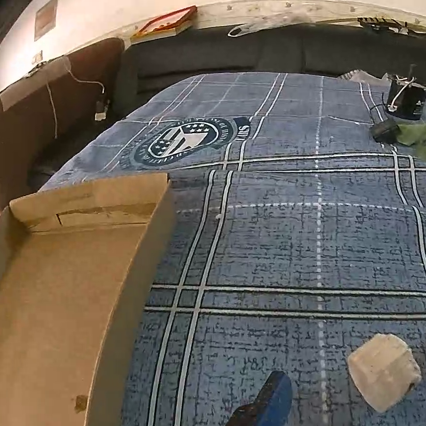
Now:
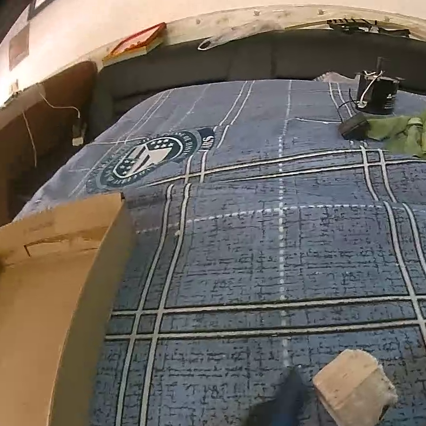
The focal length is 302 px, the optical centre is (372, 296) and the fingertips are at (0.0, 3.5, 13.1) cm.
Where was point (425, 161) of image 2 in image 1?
out of view
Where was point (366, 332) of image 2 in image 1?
[393, 322]
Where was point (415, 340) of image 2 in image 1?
out of view
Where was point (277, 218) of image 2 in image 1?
[315, 212]
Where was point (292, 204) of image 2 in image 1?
[330, 200]
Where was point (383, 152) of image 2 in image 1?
[413, 158]
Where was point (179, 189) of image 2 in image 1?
[221, 175]
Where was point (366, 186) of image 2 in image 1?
[396, 190]
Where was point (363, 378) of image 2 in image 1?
[394, 358]
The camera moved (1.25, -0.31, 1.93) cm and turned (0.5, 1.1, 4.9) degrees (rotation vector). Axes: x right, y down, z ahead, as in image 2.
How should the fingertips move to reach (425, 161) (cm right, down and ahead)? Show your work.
Same point in image 1: out of view, so can't triangulate
Depth by eye ≈ 23.7 cm
Right of the camera ≈ 4.5 cm
Down from the camera ≈ -11.5 cm
Offset = (right, down, depth) − fingertips = (4.5, -11.5, 23.7) − (0.0, 3.5, 13.1) = (4.5, -15.0, 10.6) cm
Between the fingers? no
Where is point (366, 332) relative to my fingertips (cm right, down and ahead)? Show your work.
Same point in image 1: (393, 322)
Lens distortion: small
Corrected for the turn = (393, 322) rotated by (-0.5, -1.1, -4.9) degrees = (389, 323)
Parallax in x = 389 − 366 = 23 px
Pixels from centre = 389 − 372 = 17 px
Depth = (focal length × move right − pixels from centre × move ahead) ÷ parallax = (302 × 1.25 − 17 × 1.93) ÷ 23 = (377.5 − 32.81) ÷ 23 = 344.69 ÷ 23 = 15.0 cm
Right of the camera = (x − centre x) × depth ÷ focal length = (366 − 372) × 15.0 ÷ 302 = -0.3 cm
Down from the camera = (y − centre y) × depth ÷ focal length = (332 − 296) × 15.0 ÷ 302 = 1.8 cm
Offset = (right, down, depth) − fingertips = (-0.3, 1.8, 15.0) − (0.0, 3.5, 13.1) = (-0.3, -1.7, 1.9) cm
Between the fingers? no
